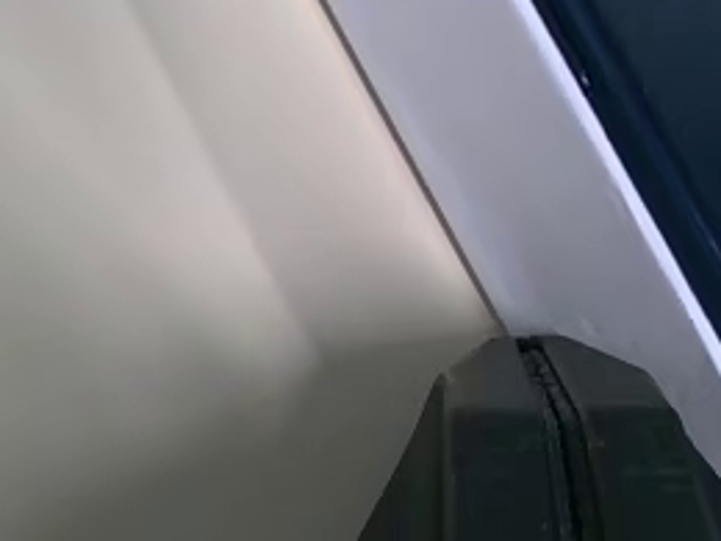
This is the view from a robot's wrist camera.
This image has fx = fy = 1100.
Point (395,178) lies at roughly 106 mm from the camera.
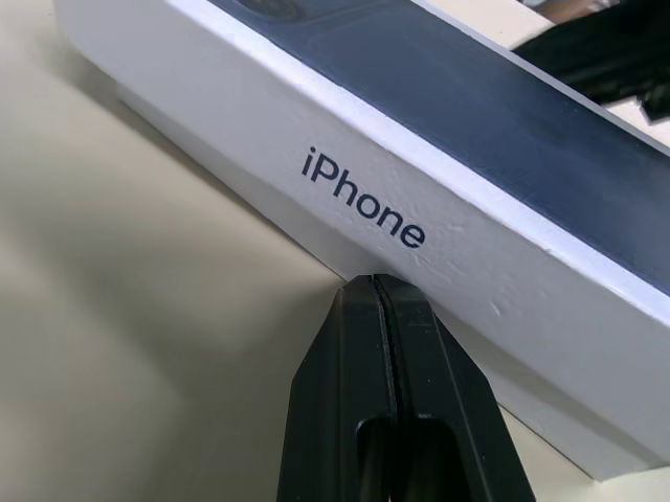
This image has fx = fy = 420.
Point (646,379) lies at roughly 71 mm from the camera.
